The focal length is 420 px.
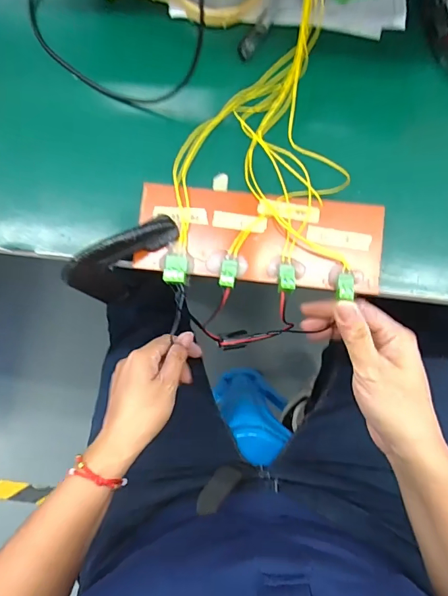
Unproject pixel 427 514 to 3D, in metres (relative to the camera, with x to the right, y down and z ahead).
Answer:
(0.160, 0.170, 0.330)

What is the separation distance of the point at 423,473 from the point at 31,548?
0.31 m

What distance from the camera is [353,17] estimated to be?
369 millimetres

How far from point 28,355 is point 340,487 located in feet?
2.83

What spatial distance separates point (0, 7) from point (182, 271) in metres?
0.33

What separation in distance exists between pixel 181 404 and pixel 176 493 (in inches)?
4.02

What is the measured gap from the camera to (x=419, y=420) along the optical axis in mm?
316

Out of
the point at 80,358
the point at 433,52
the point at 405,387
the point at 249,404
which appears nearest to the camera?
the point at 405,387

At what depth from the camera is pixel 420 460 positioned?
313 mm

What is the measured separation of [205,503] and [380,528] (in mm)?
179

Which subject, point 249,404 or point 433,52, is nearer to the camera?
point 433,52

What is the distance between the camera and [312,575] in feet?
0.79

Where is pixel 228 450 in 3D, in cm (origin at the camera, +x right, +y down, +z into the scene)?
(0.6, 19.9, 54.9)

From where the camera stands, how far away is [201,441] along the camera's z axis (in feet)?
1.73

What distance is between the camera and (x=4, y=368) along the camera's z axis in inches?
41.97

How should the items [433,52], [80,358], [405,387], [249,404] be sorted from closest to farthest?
[405,387], [433,52], [249,404], [80,358]

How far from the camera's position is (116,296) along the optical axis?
446 millimetres

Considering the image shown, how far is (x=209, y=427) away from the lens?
1.780ft

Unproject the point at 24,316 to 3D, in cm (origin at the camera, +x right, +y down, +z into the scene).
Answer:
(-50.3, 4.6, 105.9)

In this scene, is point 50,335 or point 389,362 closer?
point 389,362

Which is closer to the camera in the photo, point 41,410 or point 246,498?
point 246,498

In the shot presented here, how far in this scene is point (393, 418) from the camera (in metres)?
0.32

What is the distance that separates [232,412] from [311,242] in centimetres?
44.4
